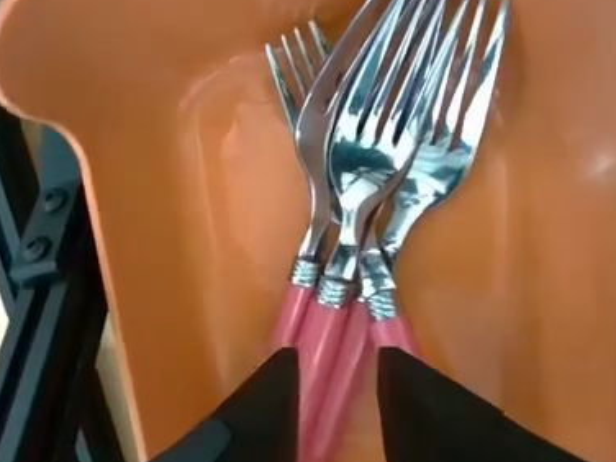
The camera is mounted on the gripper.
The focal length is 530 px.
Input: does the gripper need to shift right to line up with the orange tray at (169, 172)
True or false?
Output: false
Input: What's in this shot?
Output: A bunch of forks with pinkish-red handles lies piled in an orange tray, with dark gripper fingers at the bottom edge.
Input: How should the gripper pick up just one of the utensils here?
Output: Close gently on a single handle and lift slowly so the overlapping ones slide free.
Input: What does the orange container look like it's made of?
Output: It looks like smooth, glossy plastic.
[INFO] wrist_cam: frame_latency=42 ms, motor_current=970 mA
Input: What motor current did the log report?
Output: 970 mA
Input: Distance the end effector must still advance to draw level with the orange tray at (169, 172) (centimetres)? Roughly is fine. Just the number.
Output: 10
